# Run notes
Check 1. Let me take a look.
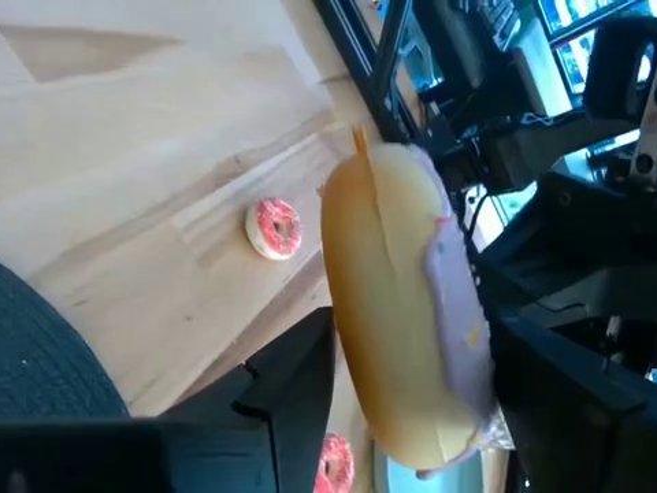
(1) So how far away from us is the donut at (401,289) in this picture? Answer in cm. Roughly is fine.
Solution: 8 centimeters
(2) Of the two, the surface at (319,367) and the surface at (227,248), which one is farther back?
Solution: the surface at (227,248)
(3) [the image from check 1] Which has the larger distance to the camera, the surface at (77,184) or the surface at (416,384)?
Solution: the surface at (77,184)
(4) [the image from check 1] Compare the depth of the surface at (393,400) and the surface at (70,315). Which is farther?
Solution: the surface at (70,315)
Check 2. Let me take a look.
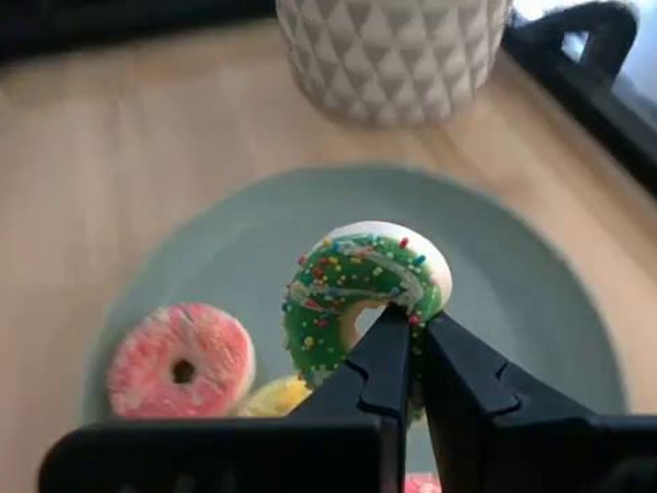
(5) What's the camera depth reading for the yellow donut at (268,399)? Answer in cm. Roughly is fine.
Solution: 14 centimeters
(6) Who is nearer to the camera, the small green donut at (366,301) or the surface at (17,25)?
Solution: the small green donut at (366,301)
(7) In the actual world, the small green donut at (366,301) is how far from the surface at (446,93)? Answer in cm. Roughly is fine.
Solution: 17 centimeters
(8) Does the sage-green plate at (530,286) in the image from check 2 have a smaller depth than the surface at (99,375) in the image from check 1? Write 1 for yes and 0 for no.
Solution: 1
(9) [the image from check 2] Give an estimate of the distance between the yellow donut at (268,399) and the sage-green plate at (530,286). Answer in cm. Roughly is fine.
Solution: 11 centimeters
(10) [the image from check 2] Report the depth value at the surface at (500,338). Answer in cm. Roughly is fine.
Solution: 17 centimeters
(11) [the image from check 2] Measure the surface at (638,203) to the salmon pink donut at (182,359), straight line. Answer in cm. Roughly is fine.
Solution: 22 centimeters
